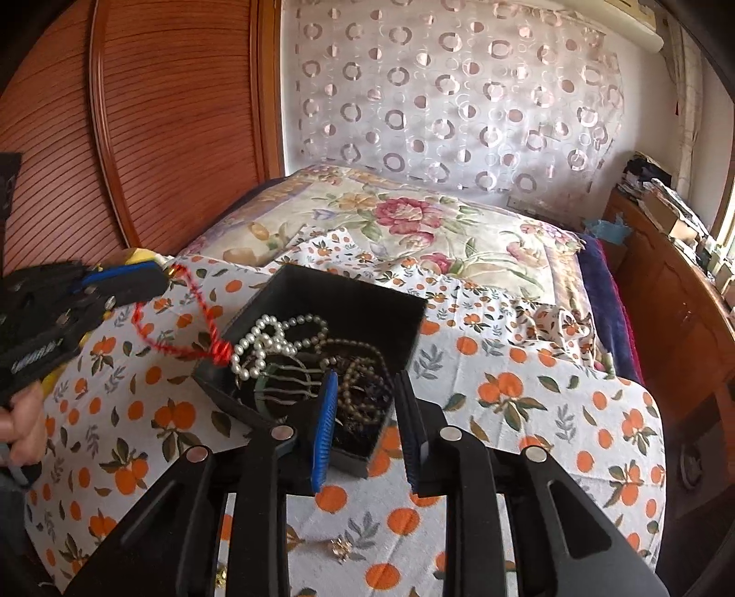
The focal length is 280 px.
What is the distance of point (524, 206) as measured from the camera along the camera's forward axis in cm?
166.6

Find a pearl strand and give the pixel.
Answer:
(264, 340)

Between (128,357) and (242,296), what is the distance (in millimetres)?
154

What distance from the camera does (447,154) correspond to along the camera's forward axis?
165.2 centimetres

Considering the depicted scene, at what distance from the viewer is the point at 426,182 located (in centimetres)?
184.0

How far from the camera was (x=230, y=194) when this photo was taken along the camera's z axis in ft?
3.303

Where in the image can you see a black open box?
(368, 299)

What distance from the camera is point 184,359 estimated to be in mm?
229

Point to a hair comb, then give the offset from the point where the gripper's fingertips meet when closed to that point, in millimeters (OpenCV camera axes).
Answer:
(291, 380), offset (-56, 15, 70)

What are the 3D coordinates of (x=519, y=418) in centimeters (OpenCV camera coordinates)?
(12.6, 8.9, 19.6)

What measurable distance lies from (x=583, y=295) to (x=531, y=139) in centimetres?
126.2

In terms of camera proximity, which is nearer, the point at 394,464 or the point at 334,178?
the point at 394,464

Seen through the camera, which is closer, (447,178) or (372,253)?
(372,253)

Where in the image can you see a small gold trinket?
(340, 549)

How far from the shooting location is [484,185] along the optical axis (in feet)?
5.599

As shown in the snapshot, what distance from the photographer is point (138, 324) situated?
0.835 feet

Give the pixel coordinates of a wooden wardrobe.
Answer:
(138, 115)

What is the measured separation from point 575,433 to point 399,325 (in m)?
0.189

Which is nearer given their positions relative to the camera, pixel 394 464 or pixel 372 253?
pixel 394 464

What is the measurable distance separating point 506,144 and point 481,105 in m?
0.308

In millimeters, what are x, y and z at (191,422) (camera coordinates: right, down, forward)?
(-142, 92, 186)

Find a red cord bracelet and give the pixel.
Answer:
[184, 340]

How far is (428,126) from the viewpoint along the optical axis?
1557 millimetres
